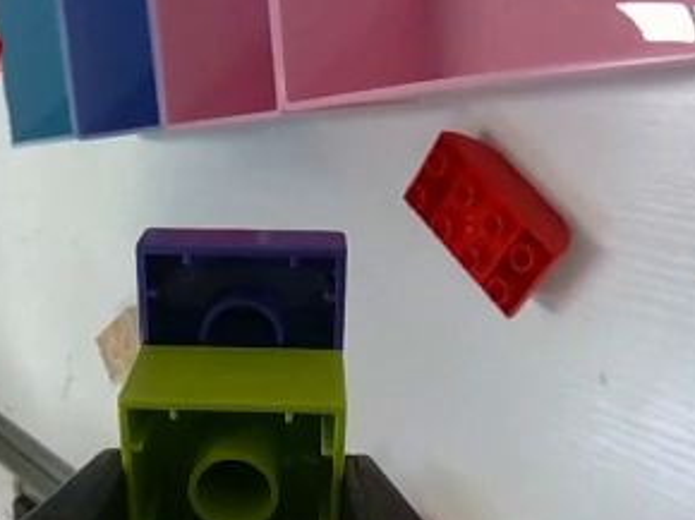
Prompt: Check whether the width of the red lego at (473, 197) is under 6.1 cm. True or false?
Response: true

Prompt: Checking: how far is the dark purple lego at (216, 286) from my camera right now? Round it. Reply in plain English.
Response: In this image, the depth of the dark purple lego at (216, 286) is roughly 0.14 m.

